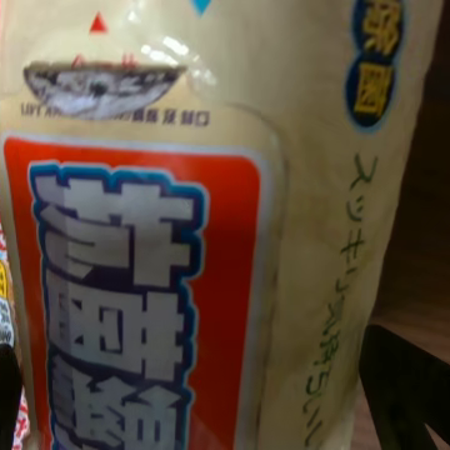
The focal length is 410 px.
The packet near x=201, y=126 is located 0.064 m from the end effector's fingertips.
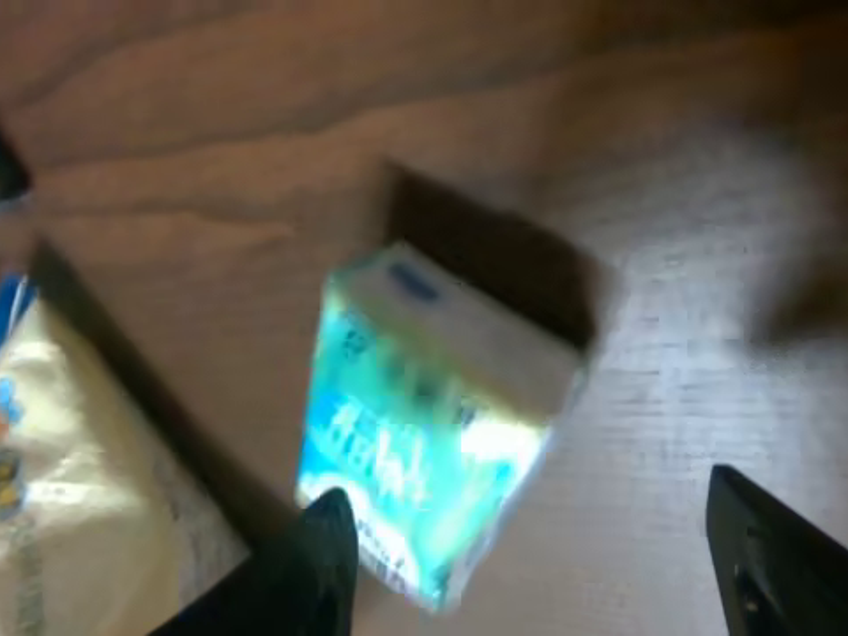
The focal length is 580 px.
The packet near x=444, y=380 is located 0.027 m from the end effector's fingertips.
